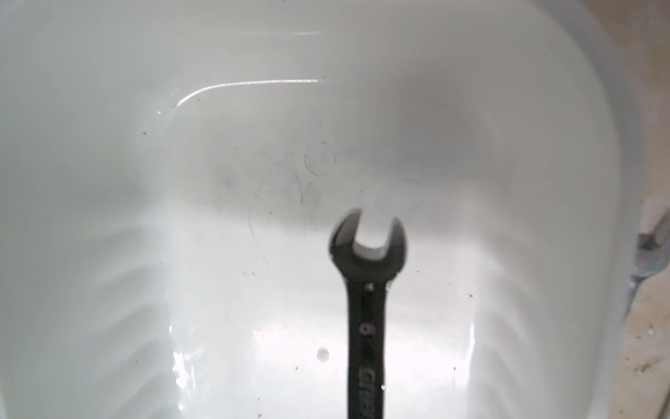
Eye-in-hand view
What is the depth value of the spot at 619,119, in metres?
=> 0.084 metres.
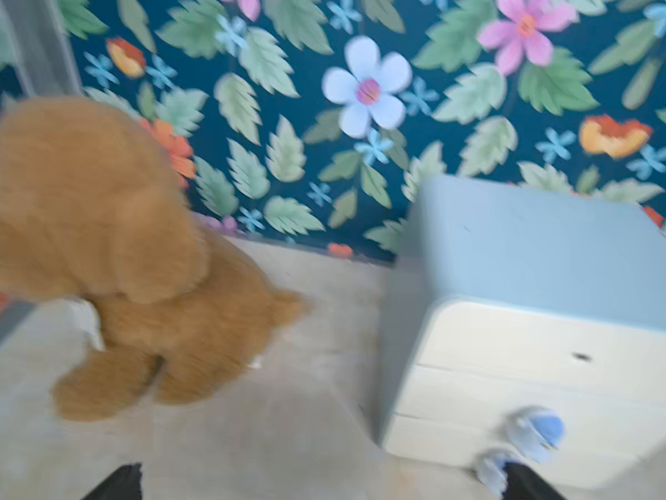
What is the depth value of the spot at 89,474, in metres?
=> 0.254 metres.
